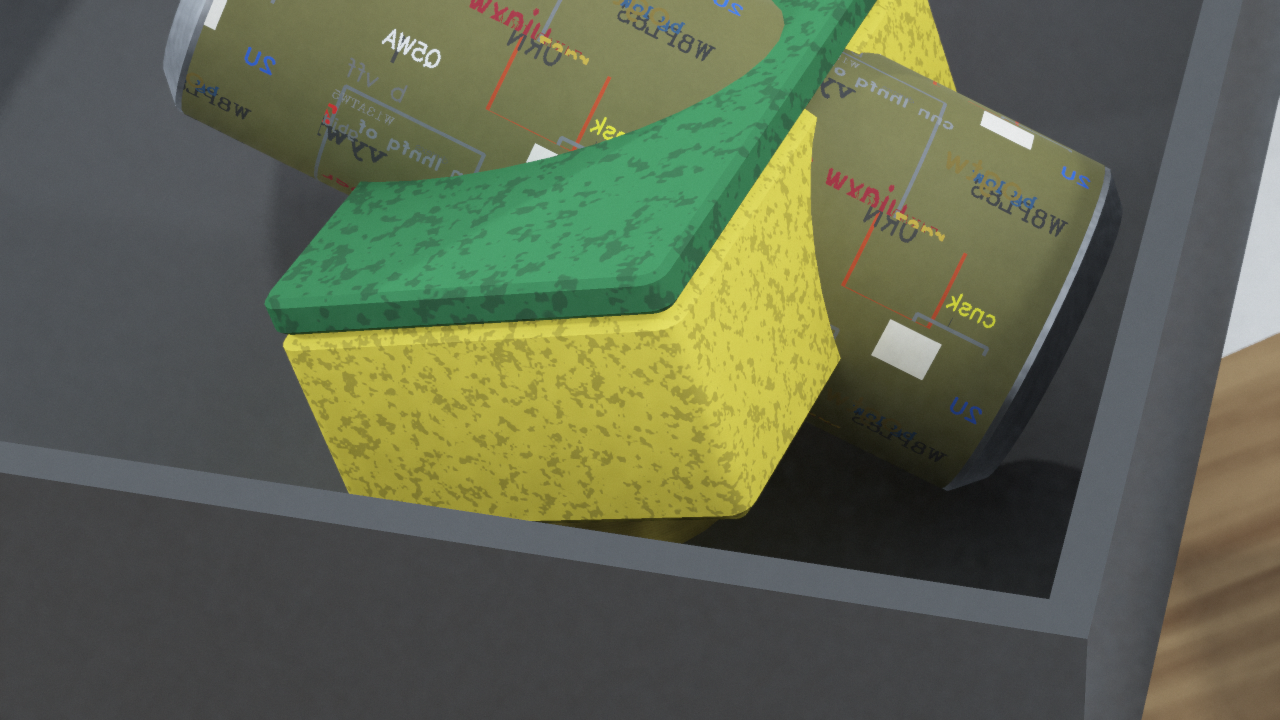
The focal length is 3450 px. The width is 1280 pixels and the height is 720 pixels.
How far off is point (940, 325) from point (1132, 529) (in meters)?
0.055

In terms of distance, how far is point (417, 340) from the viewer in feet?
1.528

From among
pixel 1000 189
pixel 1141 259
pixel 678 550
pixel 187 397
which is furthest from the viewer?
pixel 187 397

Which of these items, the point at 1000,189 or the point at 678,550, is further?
the point at 1000,189

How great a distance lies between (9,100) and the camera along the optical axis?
61.6 centimetres

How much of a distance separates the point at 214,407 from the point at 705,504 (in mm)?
117

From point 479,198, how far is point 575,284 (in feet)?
0.115

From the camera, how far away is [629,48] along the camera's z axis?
18.97 inches

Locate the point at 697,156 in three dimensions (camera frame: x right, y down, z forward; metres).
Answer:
(0.008, -0.028, 0.467)

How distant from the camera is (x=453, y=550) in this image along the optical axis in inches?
16.55

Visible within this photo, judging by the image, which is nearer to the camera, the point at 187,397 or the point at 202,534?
the point at 202,534

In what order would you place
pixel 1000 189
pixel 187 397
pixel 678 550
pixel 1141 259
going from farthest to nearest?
pixel 187 397 → pixel 1000 189 → pixel 1141 259 → pixel 678 550

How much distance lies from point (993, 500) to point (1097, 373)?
34 millimetres

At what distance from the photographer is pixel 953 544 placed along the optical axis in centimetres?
51.7

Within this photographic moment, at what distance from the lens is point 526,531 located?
0.420 m

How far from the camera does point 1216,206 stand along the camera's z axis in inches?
19.67

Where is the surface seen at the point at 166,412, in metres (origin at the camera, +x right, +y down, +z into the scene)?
(-0.075, 0.008, 0.550)

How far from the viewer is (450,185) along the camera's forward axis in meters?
0.485

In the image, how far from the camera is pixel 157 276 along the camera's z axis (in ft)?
1.889

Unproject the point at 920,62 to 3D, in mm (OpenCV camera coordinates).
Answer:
(42, -44, 514)

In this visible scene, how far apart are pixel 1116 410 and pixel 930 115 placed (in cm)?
7.4

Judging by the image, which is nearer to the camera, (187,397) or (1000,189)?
(1000,189)

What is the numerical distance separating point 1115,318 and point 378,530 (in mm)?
174
